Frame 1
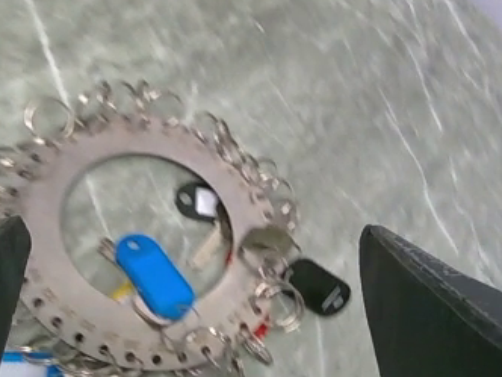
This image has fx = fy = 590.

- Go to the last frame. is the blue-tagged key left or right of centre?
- left
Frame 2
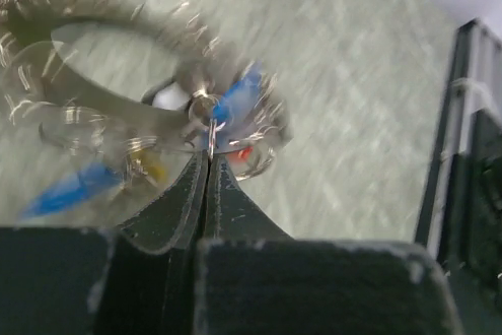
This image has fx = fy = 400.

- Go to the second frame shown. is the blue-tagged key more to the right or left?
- left
